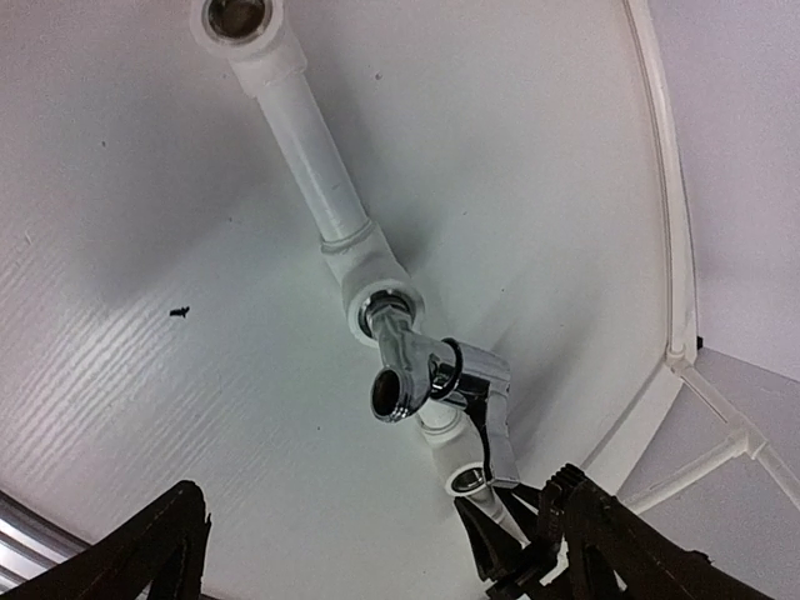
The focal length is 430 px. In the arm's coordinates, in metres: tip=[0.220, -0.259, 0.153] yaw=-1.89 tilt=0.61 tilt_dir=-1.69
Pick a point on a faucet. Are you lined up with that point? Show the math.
Faucet: at (448, 371)
Going straight down, the gripper lands at: (226, 312)
Error right in the picture: about 0.069 m
Error up in the picture: about -0.011 m
Picture right, in the arm's axes = (cos(yaw), sin(yaw)) = (cos(-1.89), sin(-1.89)) = (-0.314, -0.949)
Picture up, in the arm's axes = (-sin(yaw), cos(yaw)) = (0.949, -0.314)
Move = error right * picture right + error up * picture up = 0.069 * (-0.314, -0.949) + (-0.011) * (0.949, -0.314) = (-0.032, -0.062) m
Target = tip + move = (0.220, -0.259) + (-0.032, -0.062) = (0.188, -0.321) m
Distance to move = sqrt((-0.032)^2 + (-0.062)^2) = 0.070 m
Lined up (within 0.02 m)? 0.070 >= 0.02, so no
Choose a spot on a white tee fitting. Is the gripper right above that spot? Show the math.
White tee fitting: at (245, 31)
Going straight down, the gripper lands at: (226, 312)
Error right in the picture: about 0.005 m
Error up in the picture: about 0.130 m
Picture right, in the arm's axes = (cos(yaw), sin(yaw)) = (cos(-1.89), sin(-1.89)) = (-0.314, -0.949)
Picture up, in the arm's axes = (-sin(yaw), cos(yaw)) = (0.949, -0.314)
Move = error right * picture right + error up * picture up = 0.005 * (-0.314, -0.949) + 0.130 * (0.949, -0.314) = (0.122, -0.046) m
Target = tip + move = (0.220, -0.259) + (0.122, -0.046) = (0.342, -0.305) m
Distance to move = sqrt(0.122^2 + (-0.046)^2) = 0.130 m
Lined up (within 0.02 m)? 0.130 >= 0.02, so no
